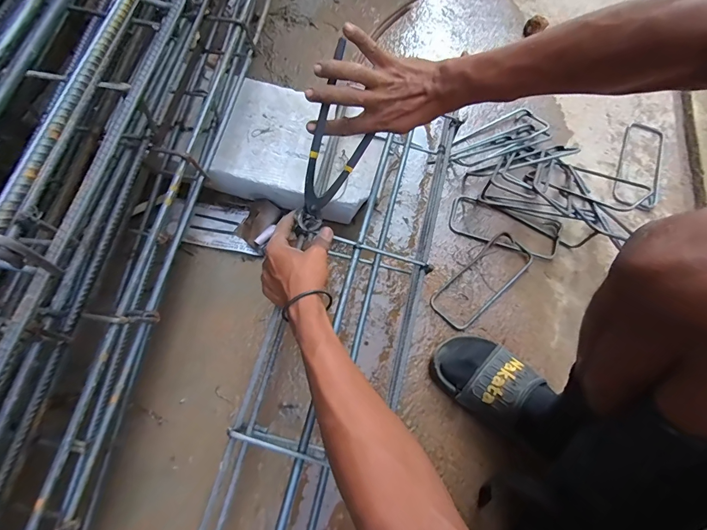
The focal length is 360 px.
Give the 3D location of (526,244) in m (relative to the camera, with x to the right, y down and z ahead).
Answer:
(0.300, -0.036, 0.634)

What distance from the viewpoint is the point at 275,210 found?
2.034 ft

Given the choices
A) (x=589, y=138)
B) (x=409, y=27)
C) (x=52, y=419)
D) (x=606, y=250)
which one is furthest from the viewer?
(x=409, y=27)

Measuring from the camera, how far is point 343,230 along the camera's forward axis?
2.103ft

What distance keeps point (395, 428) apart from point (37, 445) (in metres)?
0.385

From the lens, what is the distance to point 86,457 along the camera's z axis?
390 mm

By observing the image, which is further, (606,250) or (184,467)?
(606,250)

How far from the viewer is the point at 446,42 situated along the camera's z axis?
2.568ft

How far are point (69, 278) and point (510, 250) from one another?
0.628 m

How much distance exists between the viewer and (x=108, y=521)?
1.600 feet

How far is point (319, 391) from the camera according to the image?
12.82 inches

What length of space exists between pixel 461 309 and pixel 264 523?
0.424 m

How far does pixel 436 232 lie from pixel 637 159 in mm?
428

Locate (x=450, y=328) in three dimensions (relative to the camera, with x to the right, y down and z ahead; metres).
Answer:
(0.157, 0.102, 0.593)

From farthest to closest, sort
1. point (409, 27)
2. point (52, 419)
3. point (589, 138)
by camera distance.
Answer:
point (409, 27), point (589, 138), point (52, 419)

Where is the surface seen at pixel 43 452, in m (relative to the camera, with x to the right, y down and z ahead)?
(-0.340, 0.205, 0.399)

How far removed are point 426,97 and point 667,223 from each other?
0.885 feet

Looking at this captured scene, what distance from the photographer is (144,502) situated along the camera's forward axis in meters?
0.501

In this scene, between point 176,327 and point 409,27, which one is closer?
point 176,327

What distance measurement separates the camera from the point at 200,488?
510 mm

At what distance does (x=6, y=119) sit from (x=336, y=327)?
0.460 meters

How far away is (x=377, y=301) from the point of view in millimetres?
602

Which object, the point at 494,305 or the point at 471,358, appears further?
the point at 494,305
